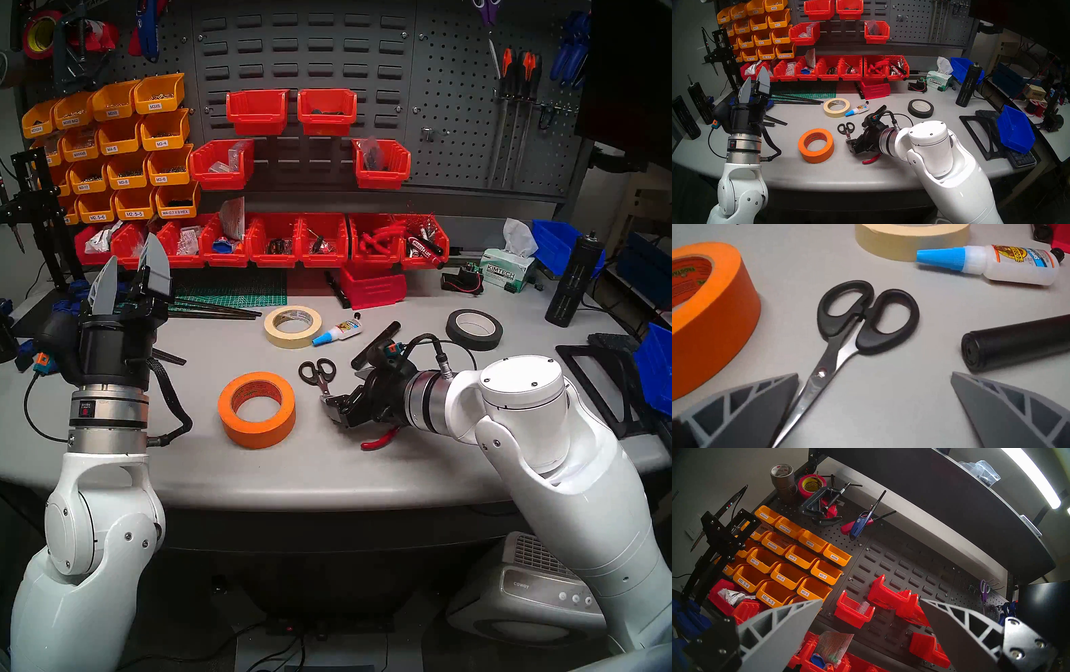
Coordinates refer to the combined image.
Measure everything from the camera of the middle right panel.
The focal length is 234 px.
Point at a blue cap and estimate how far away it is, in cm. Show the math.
Pixel: (942, 259)
Endpoints: (916, 258), (965, 258)
Apparent size = 965 − 916 = 49 px
True size ≈ 3.7 cm
Depth = focal length × true size / apparent size = 234 × 3.7 / 49 = 17.7 cm
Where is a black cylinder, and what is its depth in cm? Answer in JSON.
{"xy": [1052, 335], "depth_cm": 11.8}
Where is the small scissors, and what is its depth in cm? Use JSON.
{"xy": [856, 332], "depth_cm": 14.0}
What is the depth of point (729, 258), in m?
0.141
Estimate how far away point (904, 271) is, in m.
0.192
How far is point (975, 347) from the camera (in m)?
0.115
